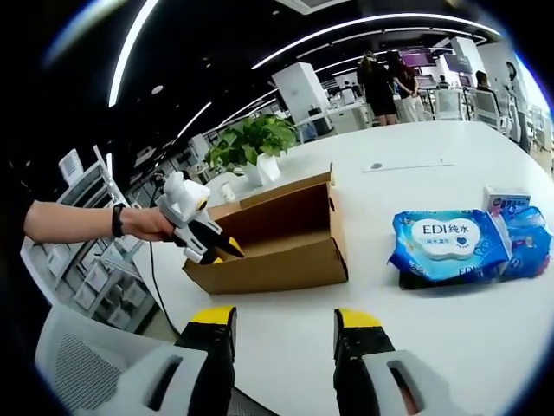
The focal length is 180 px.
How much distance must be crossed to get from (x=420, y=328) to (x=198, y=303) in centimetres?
40.1

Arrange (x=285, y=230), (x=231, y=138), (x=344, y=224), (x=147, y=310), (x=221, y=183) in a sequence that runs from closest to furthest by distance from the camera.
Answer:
1. (x=344, y=224)
2. (x=285, y=230)
3. (x=231, y=138)
4. (x=221, y=183)
5. (x=147, y=310)

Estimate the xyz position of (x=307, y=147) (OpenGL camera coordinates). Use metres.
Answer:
(0.142, 0.457, -1.038)

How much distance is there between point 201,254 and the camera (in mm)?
279

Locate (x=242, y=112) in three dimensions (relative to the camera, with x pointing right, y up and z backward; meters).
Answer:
(-1.340, 3.586, -5.029)

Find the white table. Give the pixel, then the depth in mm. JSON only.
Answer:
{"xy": [415, 347], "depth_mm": 125}

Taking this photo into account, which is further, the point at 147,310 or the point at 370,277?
the point at 147,310

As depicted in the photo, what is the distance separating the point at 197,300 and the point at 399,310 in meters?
0.384

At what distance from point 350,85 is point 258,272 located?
6605 mm

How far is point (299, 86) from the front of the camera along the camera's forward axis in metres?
4.340

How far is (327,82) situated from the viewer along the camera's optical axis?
4.717 m

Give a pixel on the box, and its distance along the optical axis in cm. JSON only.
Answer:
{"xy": [277, 243], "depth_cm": 39.4}

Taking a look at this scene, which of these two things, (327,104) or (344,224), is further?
(327,104)

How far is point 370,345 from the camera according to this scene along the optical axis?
61 millimetres

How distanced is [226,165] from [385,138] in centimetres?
69.2

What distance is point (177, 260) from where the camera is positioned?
1.869 ft

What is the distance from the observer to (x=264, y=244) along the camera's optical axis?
412mm

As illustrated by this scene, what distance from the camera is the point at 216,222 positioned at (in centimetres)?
42.1

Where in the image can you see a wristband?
(117, 220)

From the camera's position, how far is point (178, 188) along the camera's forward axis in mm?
245
